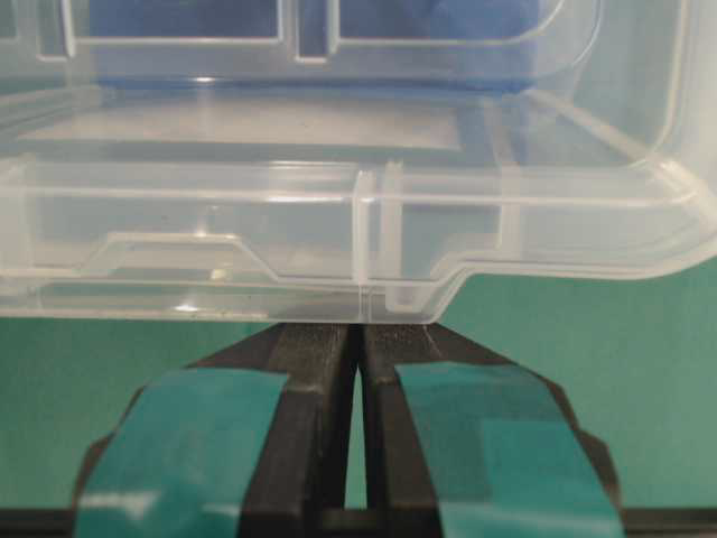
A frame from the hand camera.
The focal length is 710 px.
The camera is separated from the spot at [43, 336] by 31.2 centimeters.
